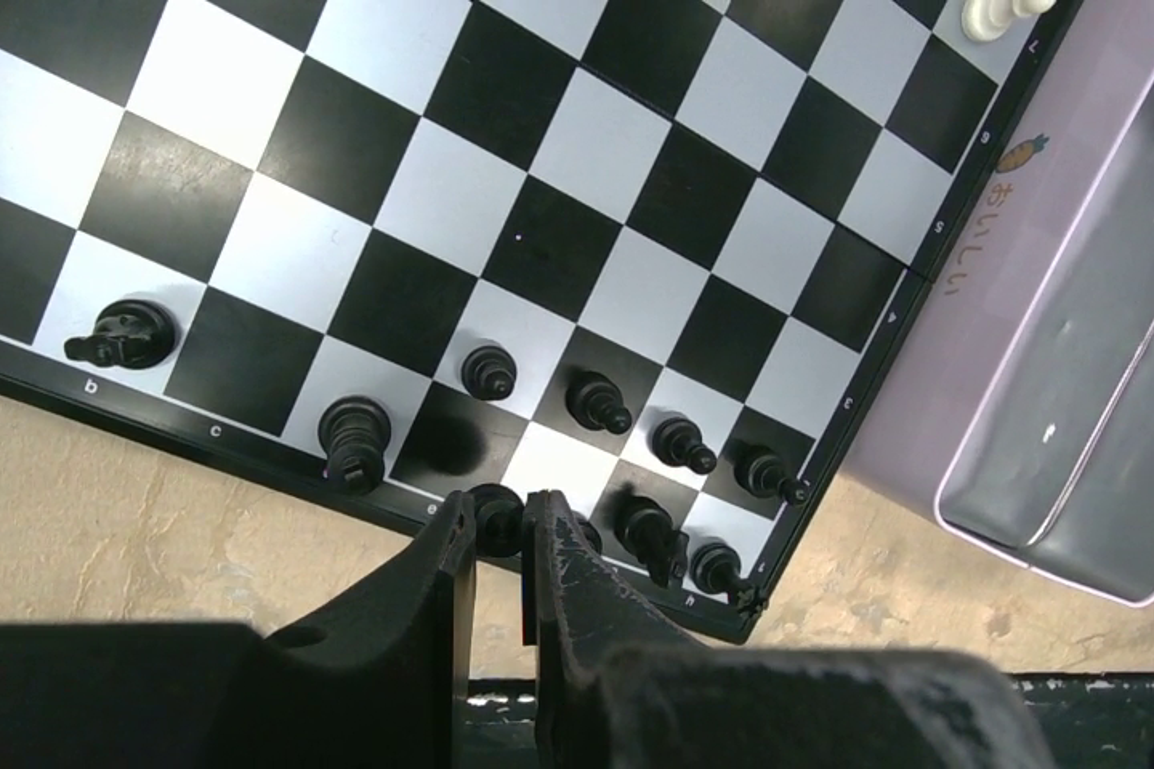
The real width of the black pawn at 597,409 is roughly 0.016 m.
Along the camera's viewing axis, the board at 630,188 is 0.197 m out.
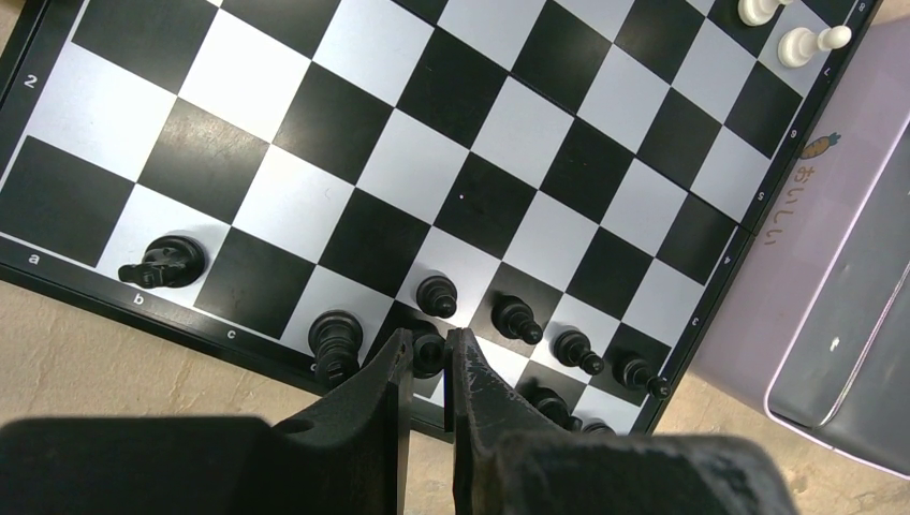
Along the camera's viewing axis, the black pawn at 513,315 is 0.184 m out.
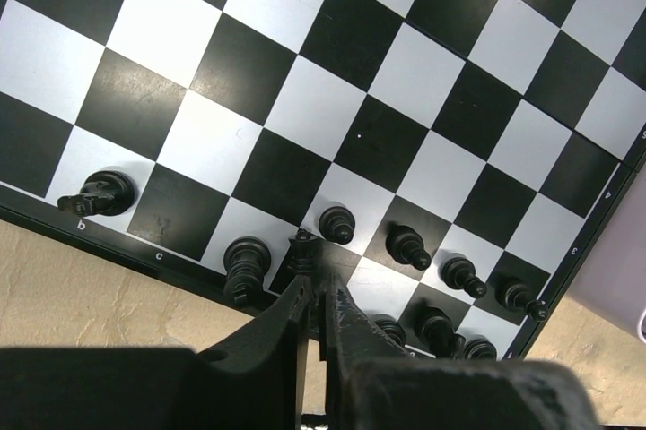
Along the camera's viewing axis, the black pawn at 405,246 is 0.169 m out.
